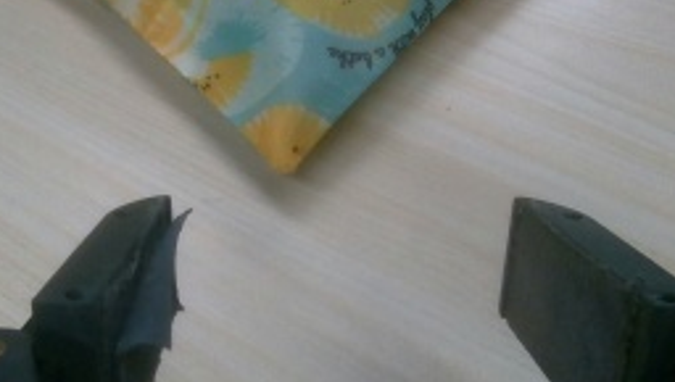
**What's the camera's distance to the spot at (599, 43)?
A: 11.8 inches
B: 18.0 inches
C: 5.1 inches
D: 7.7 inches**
D

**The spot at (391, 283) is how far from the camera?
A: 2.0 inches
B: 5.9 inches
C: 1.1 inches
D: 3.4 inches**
B

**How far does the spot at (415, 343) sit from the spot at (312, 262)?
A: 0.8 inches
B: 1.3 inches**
B

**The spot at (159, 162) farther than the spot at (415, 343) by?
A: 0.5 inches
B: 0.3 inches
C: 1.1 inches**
C

